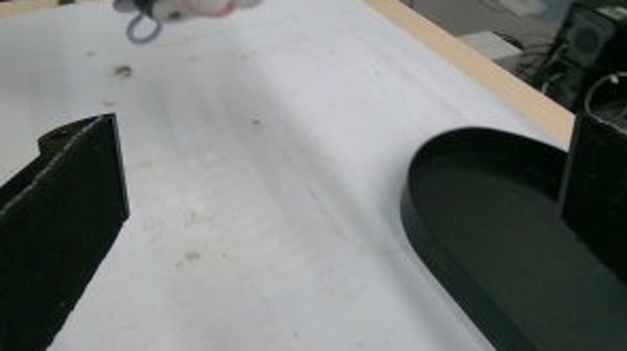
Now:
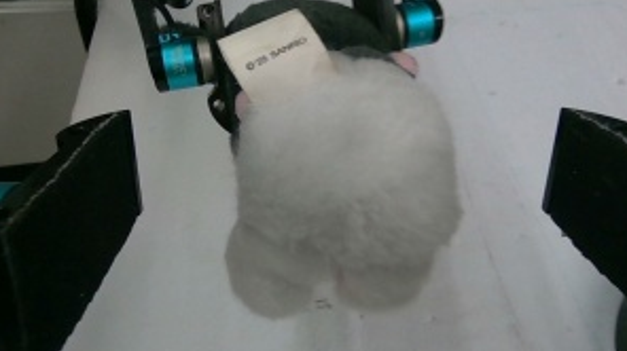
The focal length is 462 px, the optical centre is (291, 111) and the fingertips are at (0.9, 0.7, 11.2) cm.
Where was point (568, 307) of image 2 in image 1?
[369, 209]
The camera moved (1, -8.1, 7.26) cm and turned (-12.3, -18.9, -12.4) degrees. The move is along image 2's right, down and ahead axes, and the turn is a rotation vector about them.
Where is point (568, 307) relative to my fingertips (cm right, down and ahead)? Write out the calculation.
Same point in image 1: (369, 209)
Lens distortion: small
Corrected for the turn = (369, 209) rotated by (12.3, 18.9, 12.4) degrees = (521, 147)
Parallax in y = 147 - 307 = -160 px
Pixels from centre = 147 - 111 = 36 px
Depth = (focal length * move down - pixels from centre * move ahead) / parallax = (462 * (-8.1) - 36 * 7.26) / (-160) = (-3742.2 - 261.36) / (-160) = -4003.56 / (-160) = 25.0 cm
Right of the camera ~ 15.1 cm
Down from the camera ~ 10.8 cm
From the fingertips = (right, down, depth) - fingertips = (15.1, 10.8, 25.0) - (0.9, 0.7, 11.2) = (14.2, 10.1, 13.8) cm
Between the fingers? no
